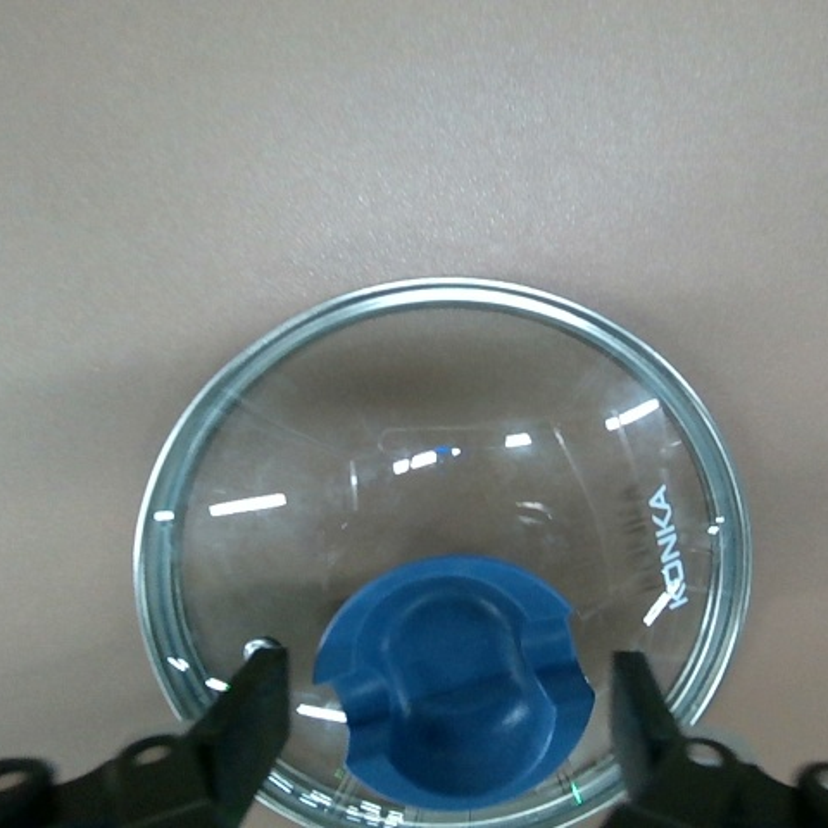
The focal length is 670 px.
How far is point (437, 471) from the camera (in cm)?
18.7
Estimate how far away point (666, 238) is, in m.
0.181
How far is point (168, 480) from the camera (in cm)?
18.0
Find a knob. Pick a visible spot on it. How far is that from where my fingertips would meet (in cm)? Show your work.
Where the fingertips would meet: pixel (451, 674), depth ~ 16.4 cm
Knob: pixel (454, 663), depth ~ 15.1 cm
Forward = object depth - fingertip depth = 15.1 - 16.4 = -1.3 cm
Right of the fingertips ~ 0.2 cm
Down from the fingertips ~ -0.8 cm
Distance = sqrt(forward**2 + right**2 + down**2) = sqrt((-1.3)**2 + 0.2**2 + (-0.8)**2) = 1.5 cm
